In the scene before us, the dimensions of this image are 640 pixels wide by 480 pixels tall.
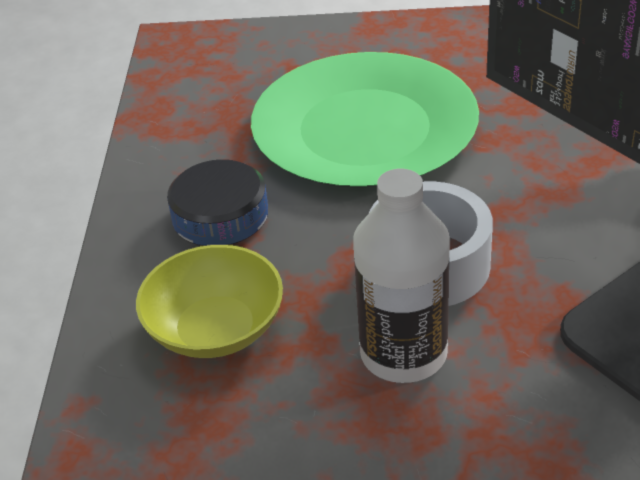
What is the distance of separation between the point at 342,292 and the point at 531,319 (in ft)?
0.50

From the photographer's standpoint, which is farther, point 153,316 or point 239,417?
point 153,316

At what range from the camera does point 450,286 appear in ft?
2.74

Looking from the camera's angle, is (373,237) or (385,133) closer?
(373,237)

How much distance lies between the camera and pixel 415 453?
29.33 inches

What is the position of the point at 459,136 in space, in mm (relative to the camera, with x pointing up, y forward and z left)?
(95, 986, -128)

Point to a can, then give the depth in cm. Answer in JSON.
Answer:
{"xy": [218, 202], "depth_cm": 90.8}

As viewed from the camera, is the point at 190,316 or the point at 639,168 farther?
the point at 639,168

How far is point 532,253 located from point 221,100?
37.0cm

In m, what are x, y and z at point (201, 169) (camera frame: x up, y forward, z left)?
(0.062, 0.943, 0.104)

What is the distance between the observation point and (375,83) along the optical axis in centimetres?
107.5

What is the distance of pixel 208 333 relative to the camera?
2.749ft

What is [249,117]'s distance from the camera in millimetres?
1057

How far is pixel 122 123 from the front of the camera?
3.492 feet

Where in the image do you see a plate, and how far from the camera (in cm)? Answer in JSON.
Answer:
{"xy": [364, 117], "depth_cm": 103.7}

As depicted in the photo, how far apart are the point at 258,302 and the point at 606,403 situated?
0.904 ft

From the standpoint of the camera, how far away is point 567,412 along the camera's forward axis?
76.2cm

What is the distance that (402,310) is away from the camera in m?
0.74

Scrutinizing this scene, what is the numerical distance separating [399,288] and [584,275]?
0.685ft
